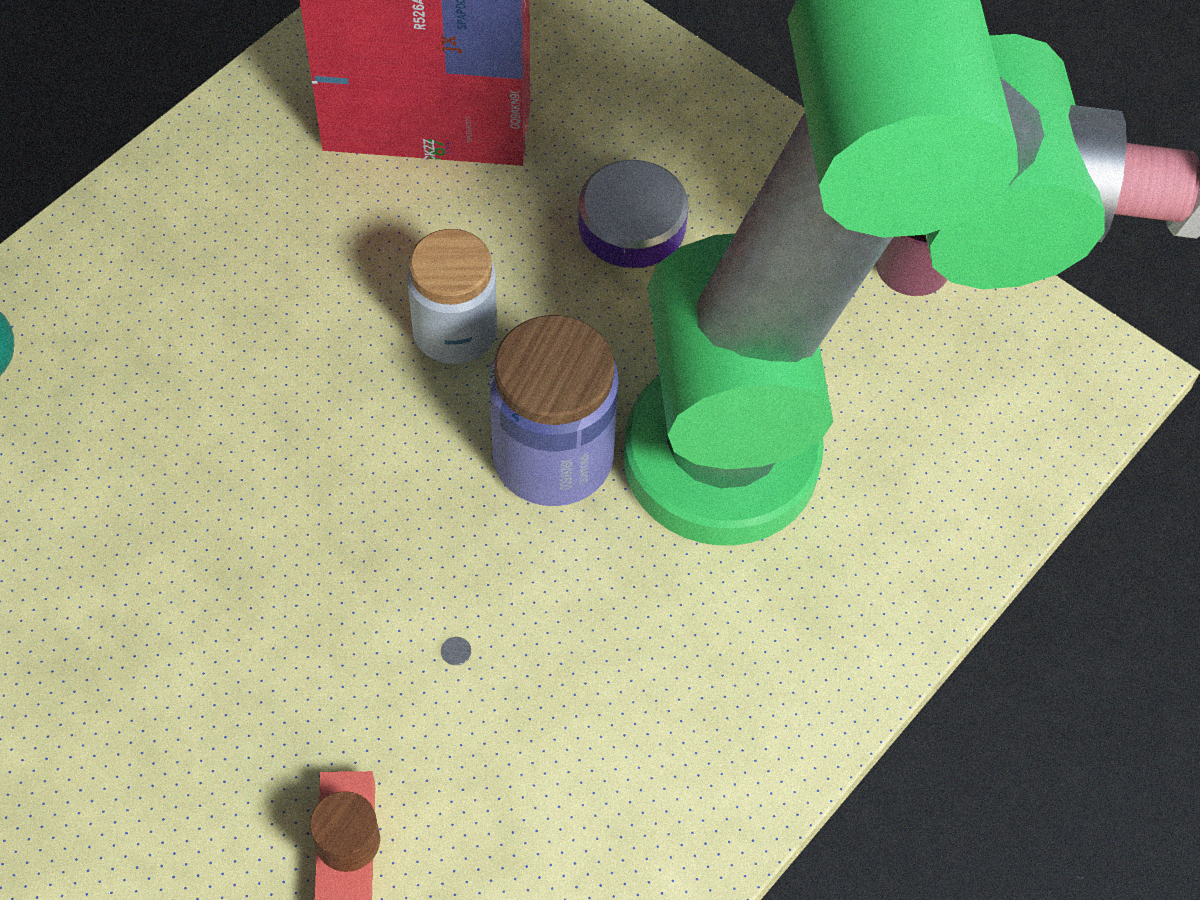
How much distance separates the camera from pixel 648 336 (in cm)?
151.3

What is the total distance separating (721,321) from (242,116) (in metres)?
0.540

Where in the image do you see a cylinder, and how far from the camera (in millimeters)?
(345, 831), 1250 millimeters

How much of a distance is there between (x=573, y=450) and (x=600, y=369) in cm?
6.2

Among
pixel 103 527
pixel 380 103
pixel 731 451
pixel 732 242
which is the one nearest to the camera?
pixel 732 242

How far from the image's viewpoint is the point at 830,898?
194.0 cm

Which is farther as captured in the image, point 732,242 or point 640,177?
point 640,177

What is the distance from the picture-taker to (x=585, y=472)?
1.402 metres

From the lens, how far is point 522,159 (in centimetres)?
158.2

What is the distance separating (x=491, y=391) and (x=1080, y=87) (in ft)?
4.431

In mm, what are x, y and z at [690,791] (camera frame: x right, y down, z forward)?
(61, 230, 1334)

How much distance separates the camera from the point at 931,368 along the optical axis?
1506 mm

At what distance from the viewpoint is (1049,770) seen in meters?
2.012

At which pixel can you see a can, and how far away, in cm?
(632, 213), 152.7 cm

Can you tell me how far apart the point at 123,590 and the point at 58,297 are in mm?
259

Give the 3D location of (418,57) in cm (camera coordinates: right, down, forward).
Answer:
(-13.6, -29.4, 148.5)

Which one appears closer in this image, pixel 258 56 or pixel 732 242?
pixel 732 242

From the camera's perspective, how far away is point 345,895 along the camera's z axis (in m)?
1.266

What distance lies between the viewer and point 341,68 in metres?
1.502
